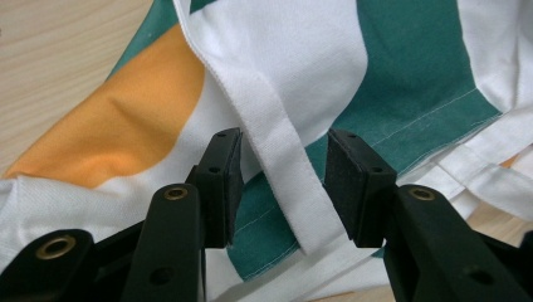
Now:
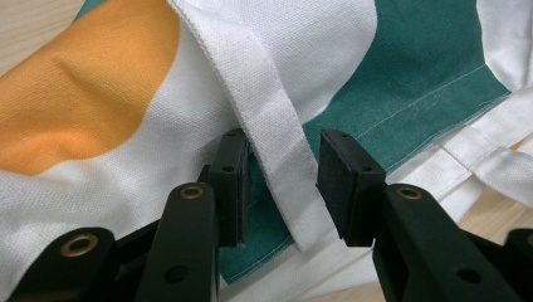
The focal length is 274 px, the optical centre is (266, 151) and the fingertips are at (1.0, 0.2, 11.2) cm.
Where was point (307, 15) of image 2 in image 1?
[307, 58]
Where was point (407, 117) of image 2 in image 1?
[402, 138]
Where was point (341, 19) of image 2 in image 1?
[336, 59]
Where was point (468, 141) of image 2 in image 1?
[461, 158]
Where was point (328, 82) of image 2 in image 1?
[328, 110]
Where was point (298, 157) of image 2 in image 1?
[301, 174]
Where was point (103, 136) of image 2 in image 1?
[142, 157]
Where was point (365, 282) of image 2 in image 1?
[366, 287]
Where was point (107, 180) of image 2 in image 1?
[145, 193]
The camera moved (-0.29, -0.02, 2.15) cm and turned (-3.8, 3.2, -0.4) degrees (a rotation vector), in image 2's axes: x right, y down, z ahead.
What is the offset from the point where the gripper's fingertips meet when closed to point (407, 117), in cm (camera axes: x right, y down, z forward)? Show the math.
In image 1: (402, 138)
Lens distortion: small
Without the rotation = (402, 138) rotated by (3.8, -3.2, 0.4) degrees = (384, 121)
Disparity in x = 384 - 407 = -23 px
Pixels from centre = 384 - 266 = 118 px
Depth = (focal length * move right - pixels from centre * move ahead) / disparity = (274 * (-0.29) - 118 * 2.15) / (-23) = (-79.46 - 253.7) / (-23) = -333.16 / (-23) = 14.5 cm
Right of the camera = (x - centre x) * depth / focal length = (407 - 266) * 14.5 / 274 = 7.5 cm
Down from the camera = (y - centre y) * depth / focal length = (117 - 151) * 14.5 / 274 = -1.8 cm
Offset = (right, down, depth) - fingertips = (7.5, -1.8, 14.5) - (1.0, 0.2, 11.2) = (6.5, -2.0, 3.3) cm
Between the fingers? no
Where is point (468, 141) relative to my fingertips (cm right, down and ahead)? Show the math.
In image 1: (461, 158)
Lens distortion: small
Without the rotation = (461, 158) rotated by (3.8, -3.2, 0.4) degrees = (439, 141)
Disparity in x = 439 - 468 = -29 px
Pixels from centre = 439 - 266 = 173 px
Depth = (focal length * move right - pixels from centre * move ahead) / disparity = (274 * (-0.29) - 173 * 2.15) / (-29) = (-79.46 - 371.95) / (-29) = -451.41 / (-29) = 15.6 cm
Right of the camera = (x - centre x) * depth / focal length = (468 - 266) * 15.6 / 274 = 11.5 cm
Down from the camera = (y - centre y) * depth / focal length = (141 - 151) * 15.6 / 274 = -0.6 cm
Offset = (right, down, depth) - fingertips = (11.5, -0.6, 15.6) - (1.0, 0.2, 11.2) = (10.5, -0.8, 4.4) cm
Between the fingers? no
